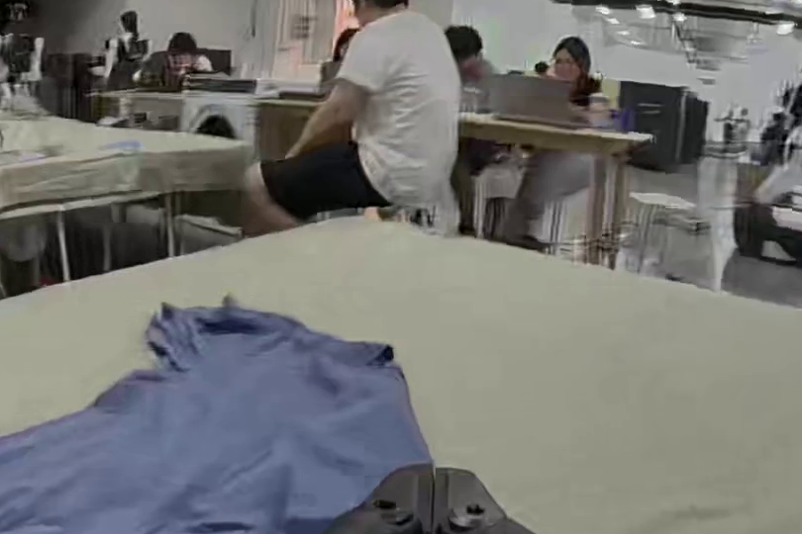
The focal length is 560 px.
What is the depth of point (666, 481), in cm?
48.3
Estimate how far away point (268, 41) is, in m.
7.505
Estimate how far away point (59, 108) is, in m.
5.621
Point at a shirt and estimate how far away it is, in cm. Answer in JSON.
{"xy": [400, 61], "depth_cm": 174.0}
